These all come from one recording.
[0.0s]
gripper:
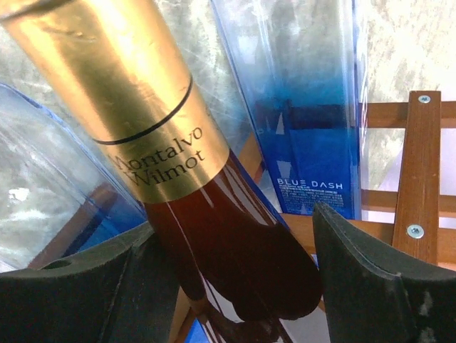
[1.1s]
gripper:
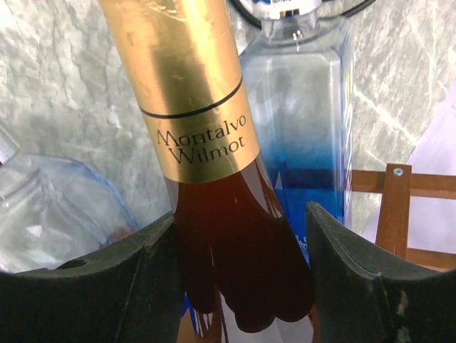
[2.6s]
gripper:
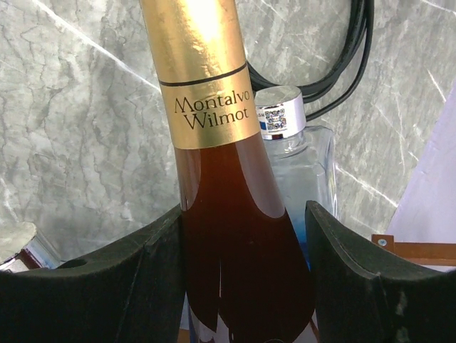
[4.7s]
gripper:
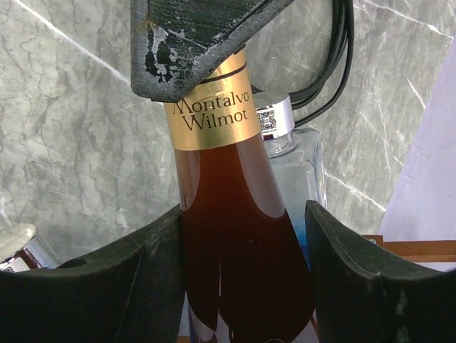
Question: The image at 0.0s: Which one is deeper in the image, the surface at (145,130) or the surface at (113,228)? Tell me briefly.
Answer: Farther: the surface at (113,228)

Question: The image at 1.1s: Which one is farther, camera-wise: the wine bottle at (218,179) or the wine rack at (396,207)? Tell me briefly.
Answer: The wine rack lies farther out.

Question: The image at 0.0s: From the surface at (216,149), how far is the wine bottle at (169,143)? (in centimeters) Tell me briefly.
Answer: It's about 1.4 centimeters.

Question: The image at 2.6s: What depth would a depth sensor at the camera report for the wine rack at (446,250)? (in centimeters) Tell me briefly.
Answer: I'd estimate 24.5 centimeters.

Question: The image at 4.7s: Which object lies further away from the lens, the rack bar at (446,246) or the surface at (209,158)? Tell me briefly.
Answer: The rack bar at (446,246) is further.

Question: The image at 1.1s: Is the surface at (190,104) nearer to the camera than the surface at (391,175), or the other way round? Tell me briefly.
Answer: the surface at (190,104)

